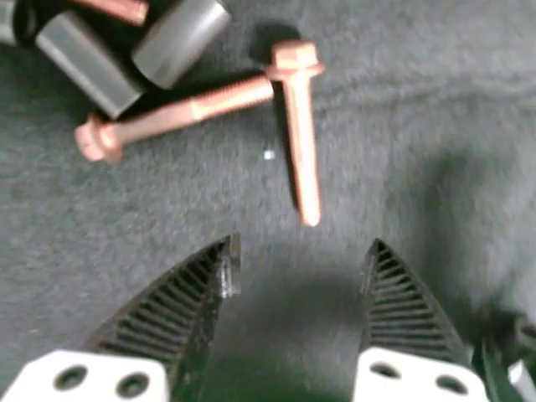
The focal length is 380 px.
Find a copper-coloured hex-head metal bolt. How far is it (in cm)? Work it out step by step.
Location: (101, 140)
Edge pixels: (77, 144), (272, 98)
Apparent span = √((272 − 77)² + (144 − 98)²) = 200 px
Physical span ≈ 7.6 cm
Distance = focal length × physical span / apparent span = 380 × 7.6 / 200 = 14.4 cm
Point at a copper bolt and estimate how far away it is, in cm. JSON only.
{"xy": [131, 12], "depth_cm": 12.7}
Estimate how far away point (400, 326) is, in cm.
8.8
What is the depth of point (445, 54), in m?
0.137
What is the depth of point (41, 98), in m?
0.150
